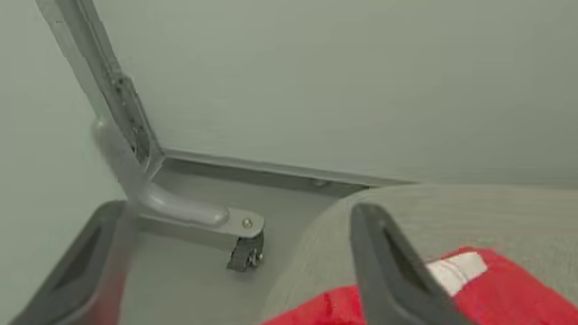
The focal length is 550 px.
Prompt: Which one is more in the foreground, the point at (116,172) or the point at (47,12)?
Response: The point at (47,12)

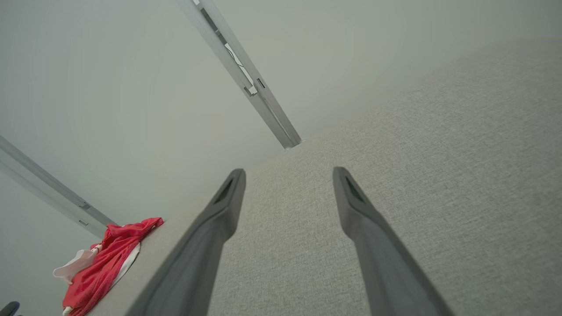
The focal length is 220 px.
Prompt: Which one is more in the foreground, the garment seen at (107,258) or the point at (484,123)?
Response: The point at (484,123)

